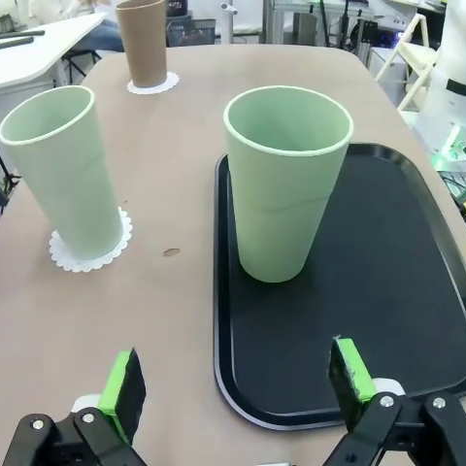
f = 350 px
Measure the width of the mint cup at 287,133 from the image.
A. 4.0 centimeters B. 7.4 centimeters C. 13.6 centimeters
B
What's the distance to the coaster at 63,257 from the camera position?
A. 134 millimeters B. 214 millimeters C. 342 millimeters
C
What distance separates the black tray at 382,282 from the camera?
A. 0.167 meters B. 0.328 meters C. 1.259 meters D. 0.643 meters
B
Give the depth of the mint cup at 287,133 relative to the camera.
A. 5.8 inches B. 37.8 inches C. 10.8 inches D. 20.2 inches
C
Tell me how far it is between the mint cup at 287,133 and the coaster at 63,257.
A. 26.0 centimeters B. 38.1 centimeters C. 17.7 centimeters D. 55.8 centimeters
A
